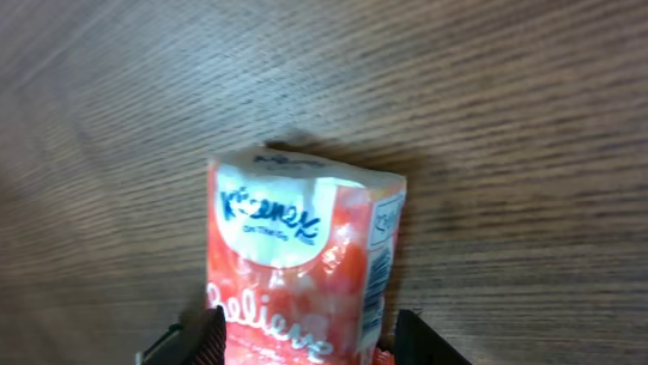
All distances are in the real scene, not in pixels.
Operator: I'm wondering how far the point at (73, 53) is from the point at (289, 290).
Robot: 5.6 inches
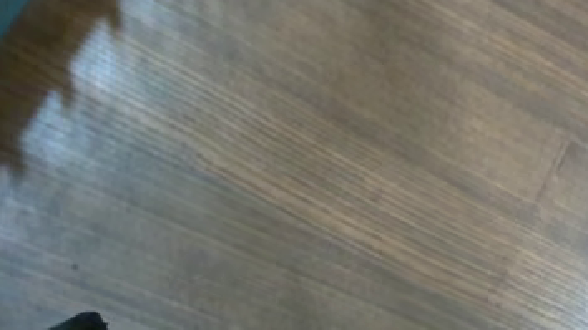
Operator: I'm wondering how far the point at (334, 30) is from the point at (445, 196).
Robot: 3.8 inches
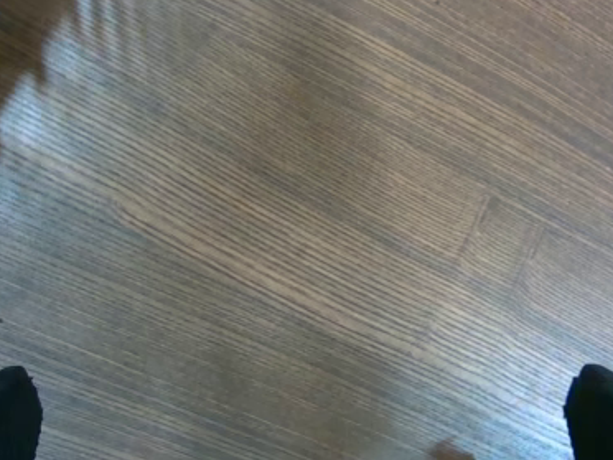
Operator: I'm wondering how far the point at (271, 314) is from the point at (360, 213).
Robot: 2.5 inches
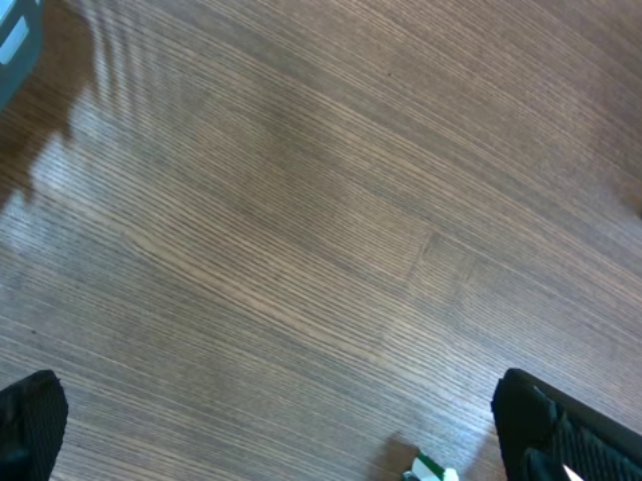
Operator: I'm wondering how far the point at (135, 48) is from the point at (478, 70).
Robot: 8.7 inches
